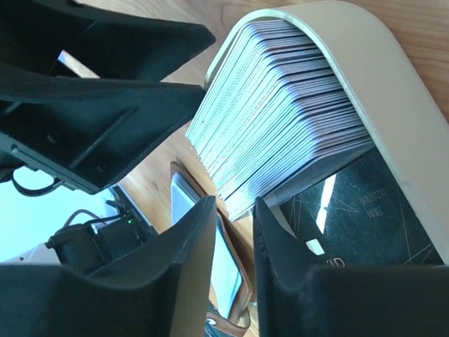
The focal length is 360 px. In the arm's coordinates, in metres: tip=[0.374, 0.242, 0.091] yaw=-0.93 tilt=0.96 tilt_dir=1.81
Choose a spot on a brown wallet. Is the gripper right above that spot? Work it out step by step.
Brown wallet: pixel (233, 324)
Spot straight below the gripper: (342, 151)
Gap right in the picture ≈ -0.061 m
Gap up in the picture ≈ -0.191 m
Picture right, in the arm's axes = (cos(yaw), sin(yaw)) = (cos(-0.93), sin(-0.93)) = (0.598, -0.802)
Picture up, in the arm's axes = (-sin(yaw), cos(yaw)) = (0.802, 0.598)
Move = gap right × picture right + gap up × picture up = -0.061 × (0.598, -0.802) + (-0.191) × (0.802, 0.598) = (-0.190, -0.065) m
Goal = tip + move = (0.374, 0.242) + (-0.190, -0.065) = (0.184, 0.177) m
Length of the move = √((-0.190)² + (-0.065)²) = 0.201 m
Lined up (within 0.02 m)? 0.201 ≥ 0.02, so no
